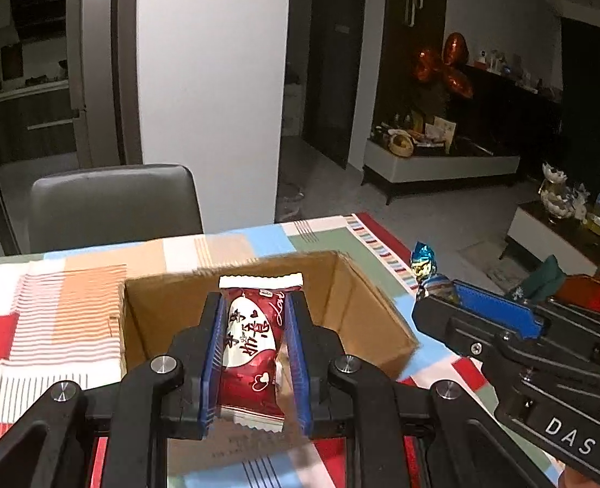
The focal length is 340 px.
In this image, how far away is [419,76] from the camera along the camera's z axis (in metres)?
2.30

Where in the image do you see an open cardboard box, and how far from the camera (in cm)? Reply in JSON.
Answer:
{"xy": [359, 310], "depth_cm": 34.8}

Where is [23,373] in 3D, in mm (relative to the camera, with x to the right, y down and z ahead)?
(-351, 183, 302)

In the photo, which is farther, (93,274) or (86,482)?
(93,274)

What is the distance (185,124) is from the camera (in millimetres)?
1205

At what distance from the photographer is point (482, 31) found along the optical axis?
238.4 centimetres

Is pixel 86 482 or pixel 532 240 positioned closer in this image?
pixel 86 482

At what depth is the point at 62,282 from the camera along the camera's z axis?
0.45m

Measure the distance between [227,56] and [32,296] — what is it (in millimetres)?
1090

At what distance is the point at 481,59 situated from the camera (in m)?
2.45

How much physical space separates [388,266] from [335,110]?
266.7 centimetres

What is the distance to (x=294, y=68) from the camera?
3249 millimetres

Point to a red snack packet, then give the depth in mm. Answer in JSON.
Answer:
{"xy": [251, 349], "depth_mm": 115}

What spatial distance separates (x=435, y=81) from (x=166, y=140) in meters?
2.21

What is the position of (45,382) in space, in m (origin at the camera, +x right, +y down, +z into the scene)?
(-0.310, 0.186, 0.306)

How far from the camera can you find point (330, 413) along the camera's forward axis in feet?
0.24

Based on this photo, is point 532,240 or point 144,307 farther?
point 532,240

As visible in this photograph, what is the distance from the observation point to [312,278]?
14.68 inches

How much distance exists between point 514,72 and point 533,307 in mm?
3844
